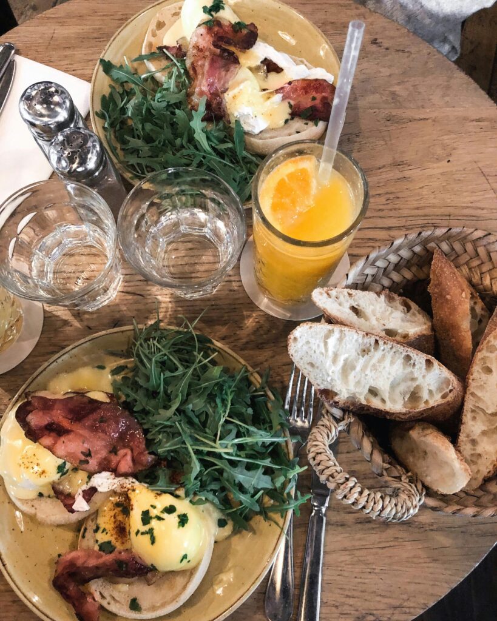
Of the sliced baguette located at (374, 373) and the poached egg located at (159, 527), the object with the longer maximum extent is the sliced baguette.
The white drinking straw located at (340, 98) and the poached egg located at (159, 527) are 32cm apart.
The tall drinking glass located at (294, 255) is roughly 7cm across.
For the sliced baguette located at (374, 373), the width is 5cm.
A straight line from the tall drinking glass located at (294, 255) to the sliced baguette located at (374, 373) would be 10cm long.
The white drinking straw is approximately 1cm in width.
